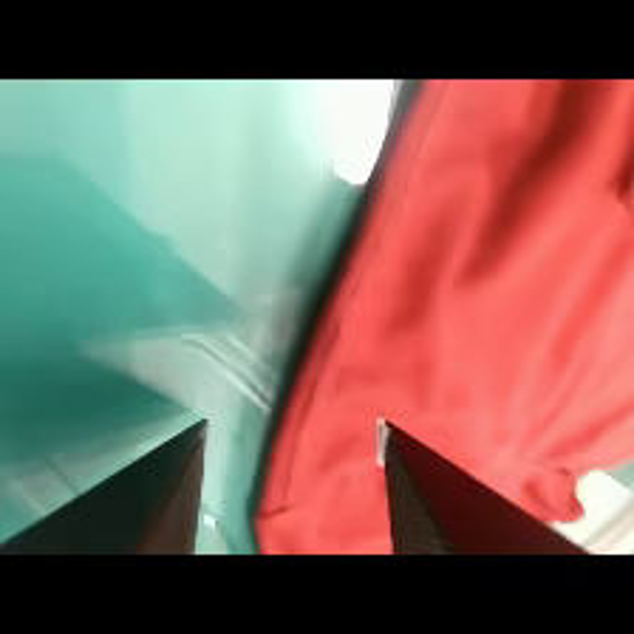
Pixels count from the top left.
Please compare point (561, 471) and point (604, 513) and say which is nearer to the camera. point (561, 471)
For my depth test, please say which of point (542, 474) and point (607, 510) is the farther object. point (607, 510)
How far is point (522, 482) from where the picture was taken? roughly 32.7 centimeters
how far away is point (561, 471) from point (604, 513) roughly 16.8 centimeters
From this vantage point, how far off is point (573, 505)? roughly 35.7 centimeters
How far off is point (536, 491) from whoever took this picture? roughly 33.8 centimeters
